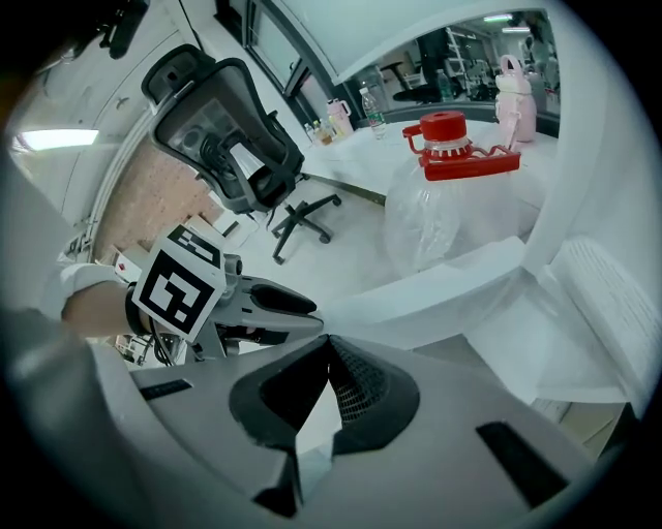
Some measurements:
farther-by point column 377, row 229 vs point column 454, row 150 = 68.7 cm
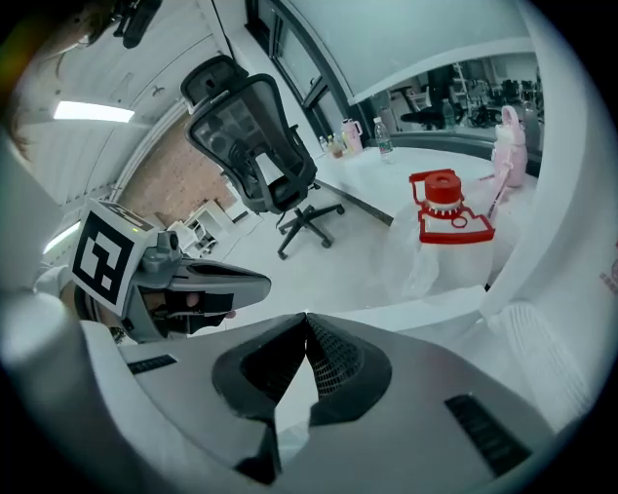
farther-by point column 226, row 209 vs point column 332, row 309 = 231.4 cm
